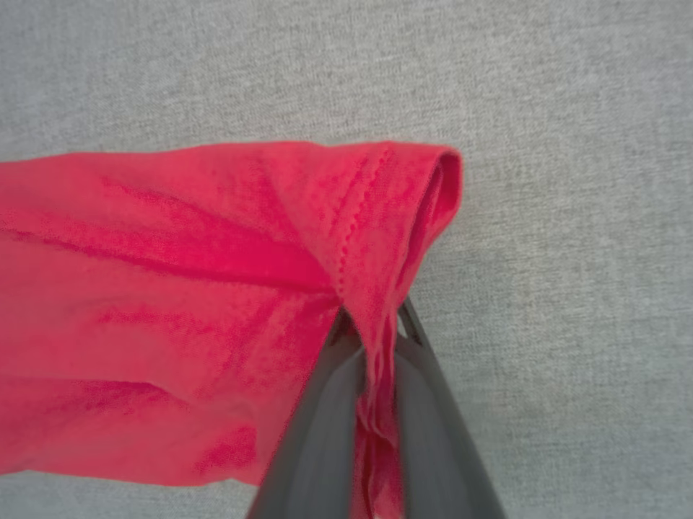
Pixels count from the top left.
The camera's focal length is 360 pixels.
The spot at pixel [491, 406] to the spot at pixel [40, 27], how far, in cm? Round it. 24
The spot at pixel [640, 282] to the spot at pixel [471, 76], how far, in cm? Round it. 9
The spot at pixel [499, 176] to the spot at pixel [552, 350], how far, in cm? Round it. 6
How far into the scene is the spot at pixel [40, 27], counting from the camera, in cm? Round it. 15
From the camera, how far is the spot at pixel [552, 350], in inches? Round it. 5
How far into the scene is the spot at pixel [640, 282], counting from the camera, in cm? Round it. 11
